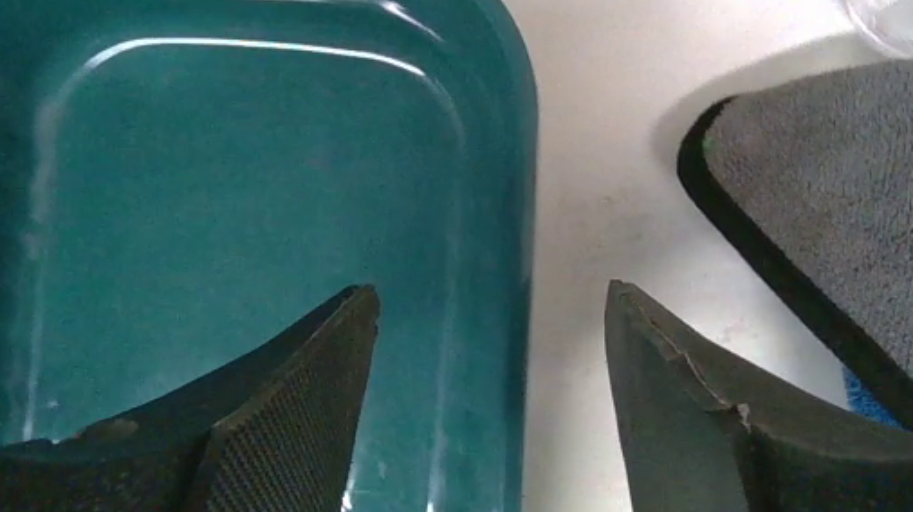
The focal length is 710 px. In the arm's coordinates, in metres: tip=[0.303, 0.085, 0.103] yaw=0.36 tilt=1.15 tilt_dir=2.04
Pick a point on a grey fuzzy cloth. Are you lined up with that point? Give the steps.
Grey fuzzy cloth: at (888, 193)
Going straight down, the gripper lands at: (540, 345)
Offset right in the picture ≈ 0.098 m
Offset up in the picture ≈ 0.031 m
Picture right, in the arm's axes = (cos(yaw), sin(yaw)) = (cos(0.36), sin(0.36)) = (0.936, 0.352)
Picture up, in the arm's axes = (-sin(yaw), cos(yaw)) = (-0.352, 0.936)
Move = offset right × picture right + offset up × picture up = 0.098 × (0.936, 0.352) + 0.031 × (-0.352, 0.936) = (0.081, 0.064) m
Goal = tip + move = (0.303, 0.085) + (0.081, 0.064) = (0.384, 0.149) m
Distance to move = √(0.081² + 0.064²) = 0.103 m
Lined up (within 0.02 m)? 0.103 ≥ 0.02, so no
